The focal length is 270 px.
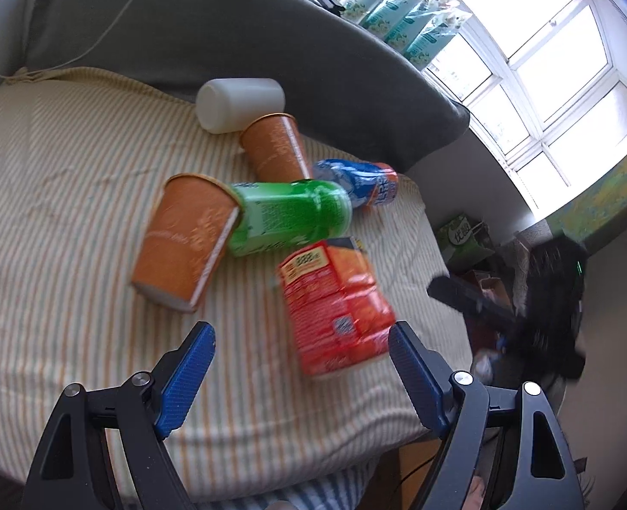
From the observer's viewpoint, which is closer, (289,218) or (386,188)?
(289,218)

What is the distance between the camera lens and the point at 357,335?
169mm

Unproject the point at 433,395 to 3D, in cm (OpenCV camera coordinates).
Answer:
(3.9, 4.5, 7.0)

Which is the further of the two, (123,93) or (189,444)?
(123,93)

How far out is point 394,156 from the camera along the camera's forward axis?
0.510 m

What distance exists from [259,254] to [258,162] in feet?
0.327

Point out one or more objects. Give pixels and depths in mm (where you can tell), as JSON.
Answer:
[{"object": "orange cup", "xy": [182, 243], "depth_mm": 153}, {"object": "striped cover", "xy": [49, 226]}, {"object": "green cup", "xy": [290, 217], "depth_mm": 223}, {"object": "white cup", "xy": [241, 103], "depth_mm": 257}]

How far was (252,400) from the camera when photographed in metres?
0.182

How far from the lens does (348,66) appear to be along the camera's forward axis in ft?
1.087

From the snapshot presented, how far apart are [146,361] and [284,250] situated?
0.169 metres

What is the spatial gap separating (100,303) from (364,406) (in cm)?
25.2

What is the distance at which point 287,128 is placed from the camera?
0.265 meters

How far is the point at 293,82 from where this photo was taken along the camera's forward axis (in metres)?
0.346

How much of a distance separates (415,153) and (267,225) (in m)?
0.438

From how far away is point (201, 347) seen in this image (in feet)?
0.319

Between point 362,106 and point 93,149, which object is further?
point 362,106

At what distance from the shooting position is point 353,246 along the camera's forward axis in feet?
0.684

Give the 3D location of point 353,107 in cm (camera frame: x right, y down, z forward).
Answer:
(7.1, -25.2, 40.1)
